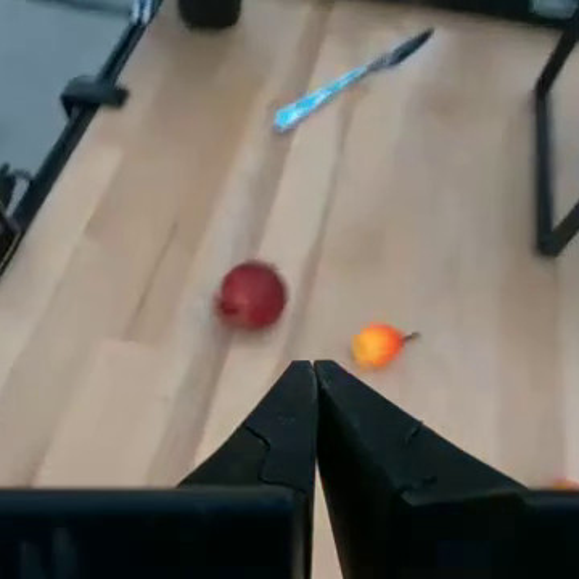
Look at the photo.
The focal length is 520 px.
[INFO] the dark red round measured width (inches): 1.8
[INFO] camera depth of the dark red round (inches): 13.7
